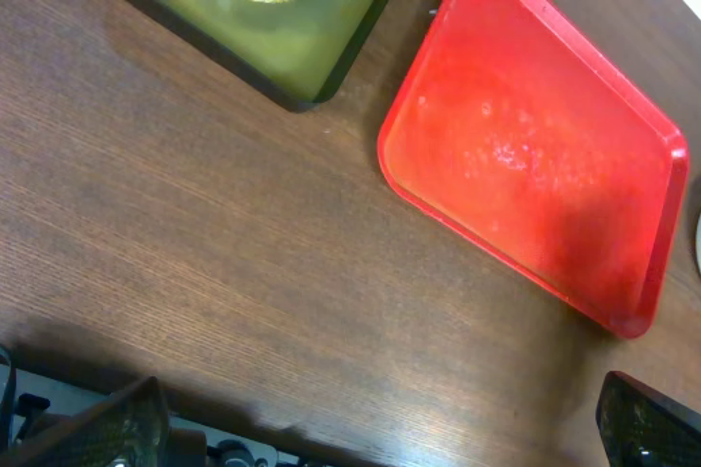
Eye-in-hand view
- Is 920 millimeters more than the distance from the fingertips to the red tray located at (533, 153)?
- Yes
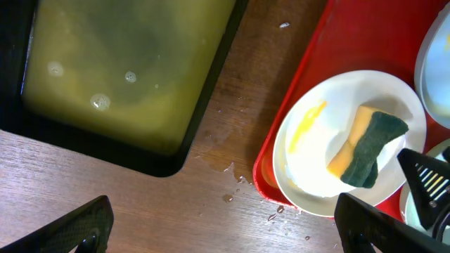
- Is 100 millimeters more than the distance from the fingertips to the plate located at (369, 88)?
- No
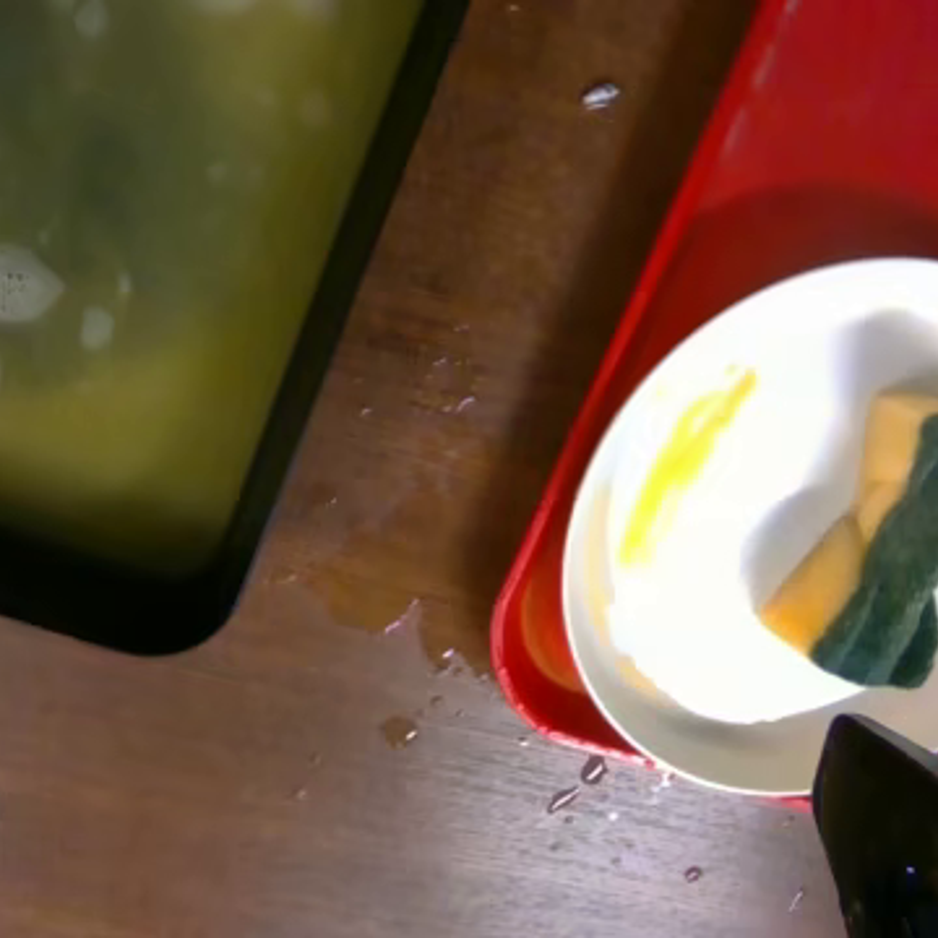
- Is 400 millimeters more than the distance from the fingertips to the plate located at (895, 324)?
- Yes
